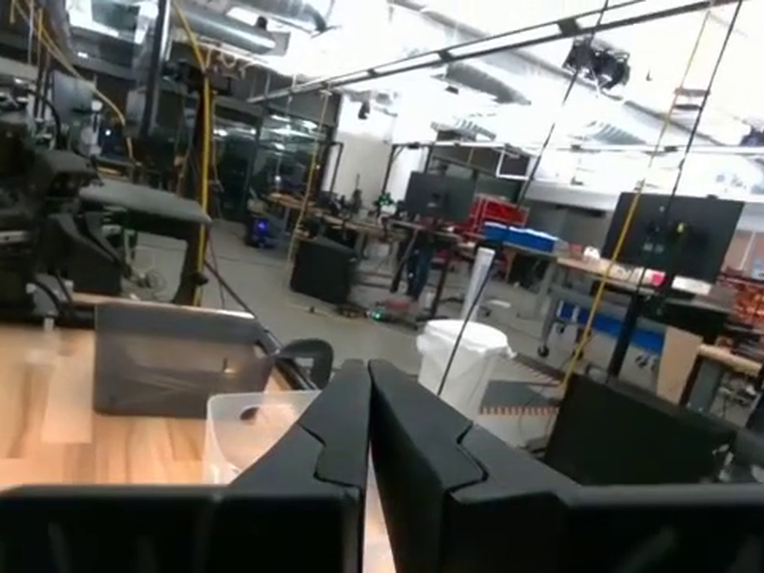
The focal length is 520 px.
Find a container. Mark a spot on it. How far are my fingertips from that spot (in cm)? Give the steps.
Where the fingertips would meet: pixel (374, 377), depth ≈ 10.9 cm
Container: pixel (484, 341), depth ≈ 257.4 cm
Ahead = object depth - fingertip depth = 257.4 - 10.9 = 246.5 cm
Right of the fingertips ≈ 79.1 cm
Down from the fingertips ≈ 24.2 cm
Distance = √(ahead² + right² + down²) = √(246.5² + 79.1² + 24.2²) = 260.0 cm
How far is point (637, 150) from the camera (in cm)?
499.3
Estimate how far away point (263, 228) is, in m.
5.67
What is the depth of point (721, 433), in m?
2.05
